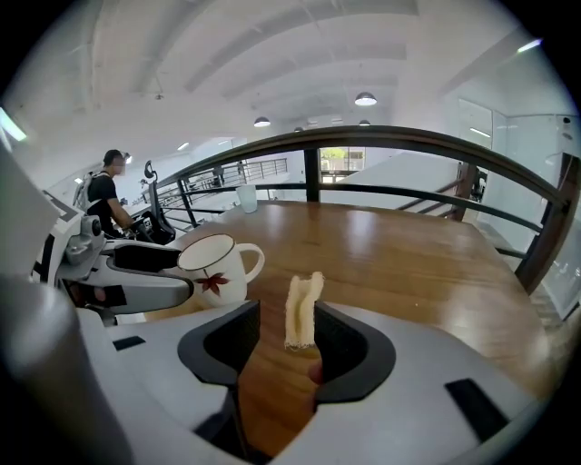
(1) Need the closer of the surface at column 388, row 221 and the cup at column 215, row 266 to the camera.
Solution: cup at column 215, row 266
